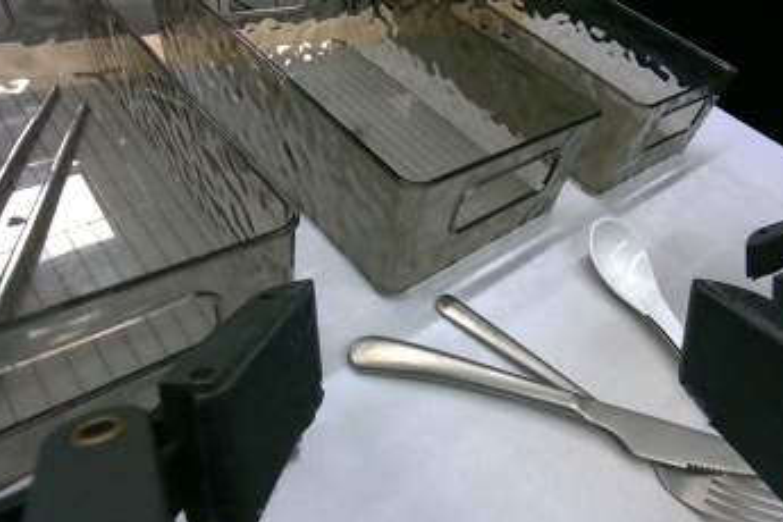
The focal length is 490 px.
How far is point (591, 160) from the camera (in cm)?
35.3
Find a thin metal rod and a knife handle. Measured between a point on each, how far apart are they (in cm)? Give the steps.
Thin metal rod: at (30, 243), depth: about 22.7 cm
Knife handle: at (386, 357), depth: about 23.0 cm
Gap in the image plane: about 17.4 cm
Depth gap = 23.0 - 22.7 = 0.3 cm
Straight-line distance = sqrt(gap in the image plane^2 + depth gap^2) = sqrt(17.4^2 + 0.3^2) = 17.4 cm
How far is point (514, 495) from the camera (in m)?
0.206
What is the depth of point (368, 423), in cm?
21.1
